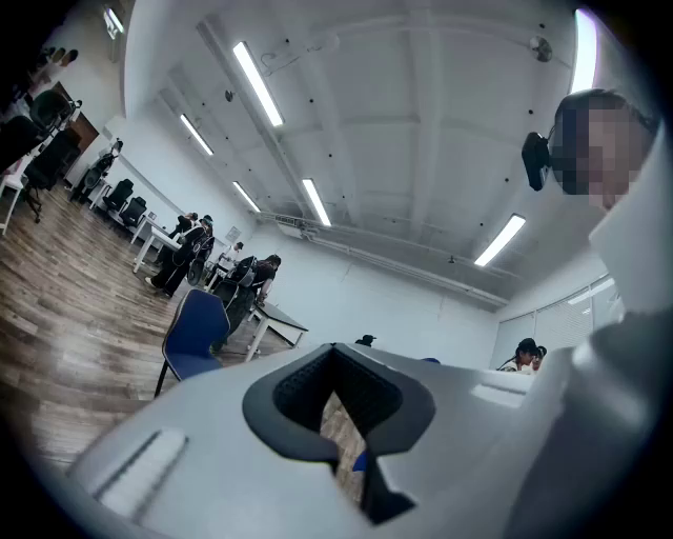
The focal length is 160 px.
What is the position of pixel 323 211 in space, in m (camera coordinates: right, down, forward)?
(-0.172, -1.141, 3.149)

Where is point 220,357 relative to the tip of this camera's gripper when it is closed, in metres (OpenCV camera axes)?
(-1.380, 1.067, 1.455)

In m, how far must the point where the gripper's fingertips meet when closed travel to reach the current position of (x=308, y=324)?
4.055

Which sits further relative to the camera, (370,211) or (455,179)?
(370,211)

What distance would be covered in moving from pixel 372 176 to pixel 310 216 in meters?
2.336

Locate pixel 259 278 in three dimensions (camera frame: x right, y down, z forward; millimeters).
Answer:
(-904, 147, 1879)

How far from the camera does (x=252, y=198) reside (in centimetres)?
498.4

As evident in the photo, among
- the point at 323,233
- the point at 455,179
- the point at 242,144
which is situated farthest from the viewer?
the point at 323,233

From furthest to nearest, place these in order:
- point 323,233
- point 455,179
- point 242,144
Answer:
point 323,233, point 242,144, point 455,179

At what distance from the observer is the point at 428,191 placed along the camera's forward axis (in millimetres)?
2597

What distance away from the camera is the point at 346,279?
4188 millimetres

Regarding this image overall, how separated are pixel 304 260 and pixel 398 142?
381.3cm

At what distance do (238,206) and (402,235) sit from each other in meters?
5.732

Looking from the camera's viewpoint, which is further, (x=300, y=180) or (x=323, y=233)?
(x=323, y=233)

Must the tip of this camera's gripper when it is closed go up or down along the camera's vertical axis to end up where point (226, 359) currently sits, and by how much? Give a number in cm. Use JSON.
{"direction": "down", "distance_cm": 111.1}

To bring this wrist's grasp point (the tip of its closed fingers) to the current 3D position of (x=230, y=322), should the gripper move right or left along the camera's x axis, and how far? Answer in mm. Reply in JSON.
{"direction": "left", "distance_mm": 1194}

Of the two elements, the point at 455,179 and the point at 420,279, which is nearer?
the point at 455,179

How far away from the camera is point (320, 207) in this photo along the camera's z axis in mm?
3100

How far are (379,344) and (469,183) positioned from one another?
12.093 feet

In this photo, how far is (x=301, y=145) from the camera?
9.227 ft

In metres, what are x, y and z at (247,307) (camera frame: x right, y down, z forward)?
(-1.037, 0.510, 1.797)

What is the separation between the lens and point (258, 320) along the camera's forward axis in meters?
4.198

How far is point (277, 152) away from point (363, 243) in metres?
3.172

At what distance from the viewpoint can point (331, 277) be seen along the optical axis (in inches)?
170.56

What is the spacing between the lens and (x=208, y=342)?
0.904 m

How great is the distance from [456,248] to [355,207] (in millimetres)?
2835

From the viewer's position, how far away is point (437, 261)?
3600mm
